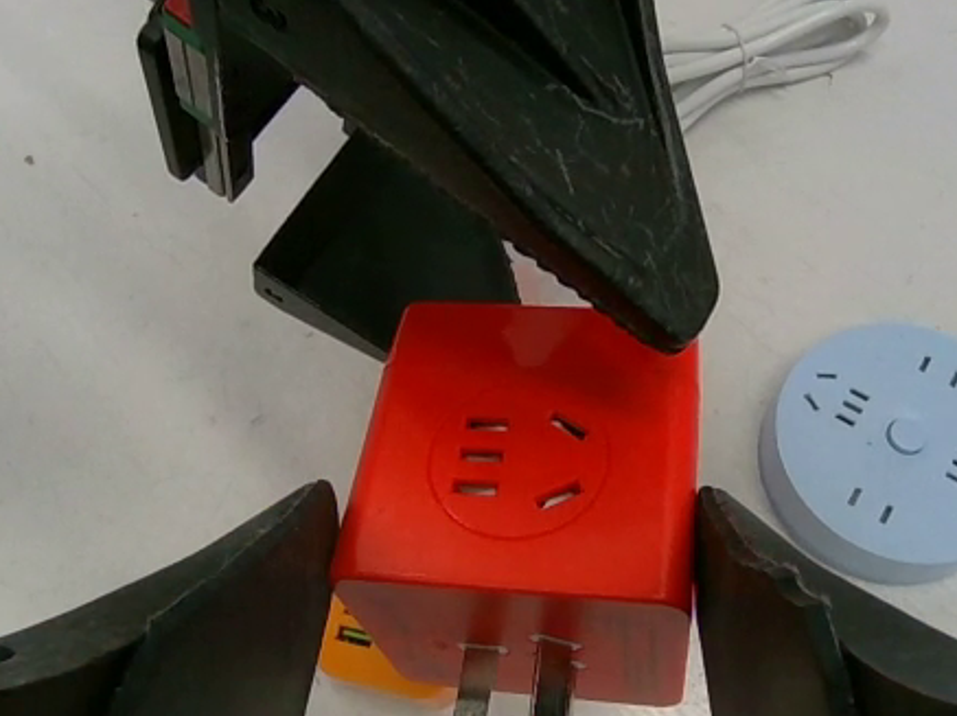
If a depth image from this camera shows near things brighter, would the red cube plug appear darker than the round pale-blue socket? no
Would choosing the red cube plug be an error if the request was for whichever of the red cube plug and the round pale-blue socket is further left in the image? no
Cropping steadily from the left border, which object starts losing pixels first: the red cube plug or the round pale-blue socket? the red cube plug
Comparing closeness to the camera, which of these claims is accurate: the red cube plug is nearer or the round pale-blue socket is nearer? the red cube plug is nearer
